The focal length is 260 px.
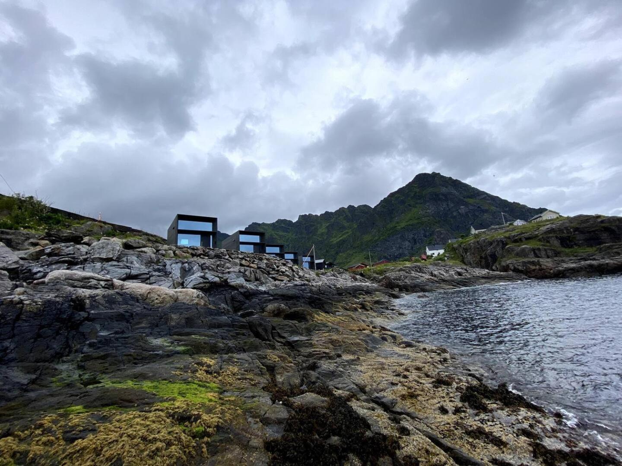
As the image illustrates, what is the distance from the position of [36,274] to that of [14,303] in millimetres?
11165

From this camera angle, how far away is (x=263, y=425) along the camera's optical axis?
6957 millimetres

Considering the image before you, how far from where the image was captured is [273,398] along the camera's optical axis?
8531 millimetres

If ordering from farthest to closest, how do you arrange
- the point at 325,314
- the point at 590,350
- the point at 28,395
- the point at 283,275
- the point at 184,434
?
the point at 283,275 > the point at 325,314 > the point at 590,350 > the point at 28,395 > the point at 184,434

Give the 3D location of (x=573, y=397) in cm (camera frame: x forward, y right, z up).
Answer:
(1016, 1012, -634)

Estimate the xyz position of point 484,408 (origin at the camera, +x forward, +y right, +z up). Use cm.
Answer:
(934, 614, -621)

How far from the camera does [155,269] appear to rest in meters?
31.6

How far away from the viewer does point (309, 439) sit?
640cm

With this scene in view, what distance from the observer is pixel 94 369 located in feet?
33.7

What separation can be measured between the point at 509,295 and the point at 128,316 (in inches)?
2044

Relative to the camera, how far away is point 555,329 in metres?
19.6

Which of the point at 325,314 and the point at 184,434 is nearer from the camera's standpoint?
the point at 184,434

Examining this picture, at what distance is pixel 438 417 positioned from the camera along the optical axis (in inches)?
348

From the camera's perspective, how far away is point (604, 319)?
21.4 m

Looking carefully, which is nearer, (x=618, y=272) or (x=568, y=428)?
(x=568, y=428)

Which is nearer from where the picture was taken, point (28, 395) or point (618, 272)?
point (28, 395)

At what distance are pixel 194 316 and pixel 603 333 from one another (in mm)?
27300

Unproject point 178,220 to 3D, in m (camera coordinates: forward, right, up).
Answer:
(54.50, -27.41, 2.63)

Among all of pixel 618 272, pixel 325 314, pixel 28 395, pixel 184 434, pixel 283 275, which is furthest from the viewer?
pixel 618 272

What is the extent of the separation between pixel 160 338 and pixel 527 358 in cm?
2004

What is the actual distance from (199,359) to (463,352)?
15333 mm

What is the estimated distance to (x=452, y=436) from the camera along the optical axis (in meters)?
7.65

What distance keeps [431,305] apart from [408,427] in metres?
36.0
